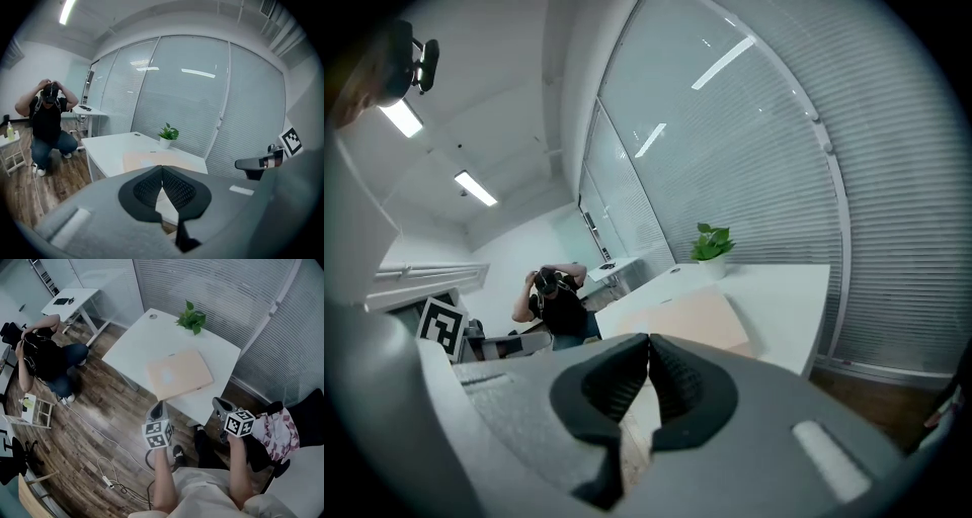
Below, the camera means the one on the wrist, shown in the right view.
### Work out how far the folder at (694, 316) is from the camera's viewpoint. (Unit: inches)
13.3

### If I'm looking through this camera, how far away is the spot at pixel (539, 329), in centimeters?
315.7

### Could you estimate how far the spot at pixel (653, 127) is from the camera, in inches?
30.3

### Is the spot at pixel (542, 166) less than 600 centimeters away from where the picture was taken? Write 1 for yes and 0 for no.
1

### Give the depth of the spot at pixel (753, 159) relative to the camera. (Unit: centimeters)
47.4

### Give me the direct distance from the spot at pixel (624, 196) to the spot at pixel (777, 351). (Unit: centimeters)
159.8

